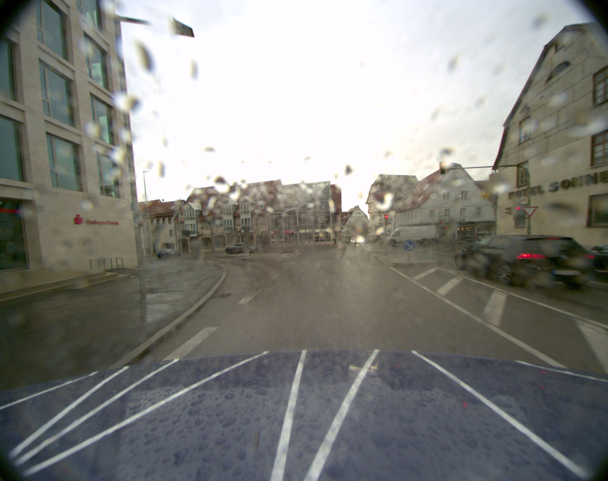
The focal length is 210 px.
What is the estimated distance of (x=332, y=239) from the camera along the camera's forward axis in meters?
39.6

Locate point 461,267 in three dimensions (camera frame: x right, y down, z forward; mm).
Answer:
(6342, 1001, 8651)

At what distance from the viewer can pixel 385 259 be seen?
12494mm

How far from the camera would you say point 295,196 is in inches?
1537

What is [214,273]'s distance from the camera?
37.7ft

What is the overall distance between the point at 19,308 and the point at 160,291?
3223mm

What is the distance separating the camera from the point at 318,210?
37862mm

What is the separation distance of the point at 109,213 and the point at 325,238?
29.7 meters

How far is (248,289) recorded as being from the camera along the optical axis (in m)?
7.62

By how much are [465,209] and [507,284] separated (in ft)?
111

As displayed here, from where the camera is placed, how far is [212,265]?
51.3 ft

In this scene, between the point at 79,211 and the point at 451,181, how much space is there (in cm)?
4192

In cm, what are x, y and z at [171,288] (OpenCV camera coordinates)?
(-487, 166, 776)

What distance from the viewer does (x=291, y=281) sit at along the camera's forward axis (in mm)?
8502

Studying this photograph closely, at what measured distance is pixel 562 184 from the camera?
12.3m

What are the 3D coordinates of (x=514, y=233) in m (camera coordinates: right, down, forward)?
(15.89, -0.73, 16.17)

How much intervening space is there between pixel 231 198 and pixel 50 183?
110 ft

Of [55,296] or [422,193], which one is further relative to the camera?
[422,193]

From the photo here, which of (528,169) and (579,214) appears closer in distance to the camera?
(579,214)

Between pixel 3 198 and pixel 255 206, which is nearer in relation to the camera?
pixel 3 198

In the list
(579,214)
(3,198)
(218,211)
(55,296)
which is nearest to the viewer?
(55,296)

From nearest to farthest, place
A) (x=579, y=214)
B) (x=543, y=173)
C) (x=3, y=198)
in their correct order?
(x=3, y=198) < (x=579, y=214) < (x=543, y=173)

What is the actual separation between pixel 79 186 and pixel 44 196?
2564mm
